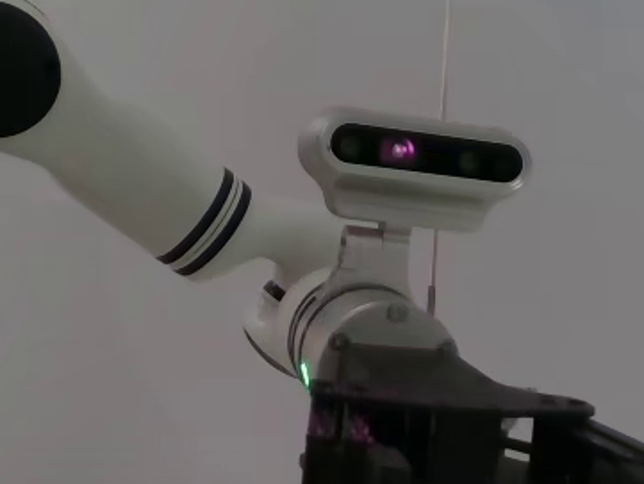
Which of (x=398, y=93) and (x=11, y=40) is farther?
(x=398, y=93)

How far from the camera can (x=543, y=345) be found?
0.776 m

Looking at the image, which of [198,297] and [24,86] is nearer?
[24,86]

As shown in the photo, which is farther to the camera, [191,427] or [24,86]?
[191,427]

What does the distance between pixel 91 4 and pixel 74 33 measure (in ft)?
0.076

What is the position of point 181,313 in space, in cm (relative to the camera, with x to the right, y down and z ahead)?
(-9.8, 4.9, 76.5)

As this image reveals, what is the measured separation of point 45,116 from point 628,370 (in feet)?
1.707

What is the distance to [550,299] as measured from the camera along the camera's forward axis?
2.542ft

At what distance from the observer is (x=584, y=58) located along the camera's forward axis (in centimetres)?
76.4

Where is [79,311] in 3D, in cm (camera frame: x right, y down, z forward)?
(-16.7, 4.7, 76.2)

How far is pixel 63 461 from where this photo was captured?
30.21 inches

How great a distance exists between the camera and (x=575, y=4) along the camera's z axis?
761mm

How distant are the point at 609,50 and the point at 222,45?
277 millimetres

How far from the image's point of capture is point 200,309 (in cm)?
76.5

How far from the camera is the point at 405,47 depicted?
758 mm

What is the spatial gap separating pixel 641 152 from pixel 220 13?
31.7cm

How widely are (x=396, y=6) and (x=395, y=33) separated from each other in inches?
0.75

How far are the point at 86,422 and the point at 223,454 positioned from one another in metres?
0.097

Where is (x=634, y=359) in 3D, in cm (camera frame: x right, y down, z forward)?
(22.6, 8.5, 77.9)

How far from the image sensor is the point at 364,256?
0.418 metres

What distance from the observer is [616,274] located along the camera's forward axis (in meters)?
0.775
